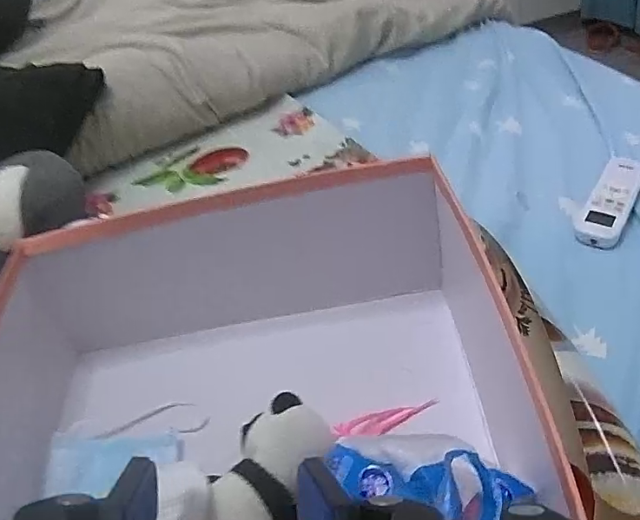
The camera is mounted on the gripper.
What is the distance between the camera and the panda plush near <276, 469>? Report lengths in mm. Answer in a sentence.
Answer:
The panda plush near <276, 469> sits 325 mm from the camera.
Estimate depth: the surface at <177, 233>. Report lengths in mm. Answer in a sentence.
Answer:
The distance between the lens and the surface at <177, 233> is 439 mm.
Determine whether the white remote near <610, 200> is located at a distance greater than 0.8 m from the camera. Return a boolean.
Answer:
False
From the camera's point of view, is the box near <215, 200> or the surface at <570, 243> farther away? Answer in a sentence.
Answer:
Checking the surface at <570, 243> against the box near <215, 200>, the farther from the camera turns out to be the surface at <570, 243>.
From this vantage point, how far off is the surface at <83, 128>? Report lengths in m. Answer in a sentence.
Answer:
From the viewpoint of this photo, the surface at <83, 128> is 0.682 m away.
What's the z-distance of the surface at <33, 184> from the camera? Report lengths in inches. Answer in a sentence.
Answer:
Along the camera's viewing axis, the surface at <33, 184> is 21.7 in out.
